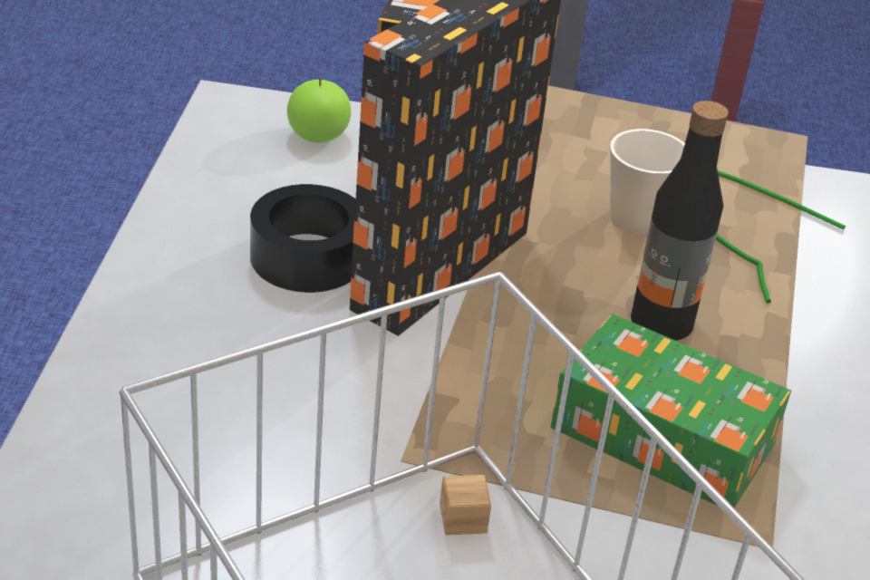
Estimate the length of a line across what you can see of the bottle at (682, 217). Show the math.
Actual size ~ 5.8 cm
Edge pixels: (653, 211), (718, 226)
Size in pixels = sqrt((718 - 653)**2 + (226 - 211)**2) = 67 px
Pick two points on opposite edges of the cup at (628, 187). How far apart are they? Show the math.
Actual size ~ 10.5 cm
Edge pixels: (613, 224), (654, 130)
Size in pixels = sqrt((654 - 613)**2 + (224 - 130)**2) = 103 px
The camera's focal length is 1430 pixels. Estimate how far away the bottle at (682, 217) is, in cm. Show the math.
Distance = focal length * actual size / size in pixels = 1430 * 5.8 / 67 = 123.8 cm
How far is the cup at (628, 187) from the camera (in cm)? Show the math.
Distance = focal length * actual size / size in pixels = 1430 * 10.5 / 103 = 145.8 cm
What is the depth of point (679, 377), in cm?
119.5
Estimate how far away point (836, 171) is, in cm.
159.4
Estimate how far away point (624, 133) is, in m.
1.46
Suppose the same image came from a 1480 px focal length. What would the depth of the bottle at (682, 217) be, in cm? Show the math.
Distance = focal length * actual size / size in pixels = 1480 * 5.8 / 67 = 128.1 cm
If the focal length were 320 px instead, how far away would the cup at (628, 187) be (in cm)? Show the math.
Distance = focal length * actual size / size in pixels = 320 * 10.5 / 103 = 32.6 cm
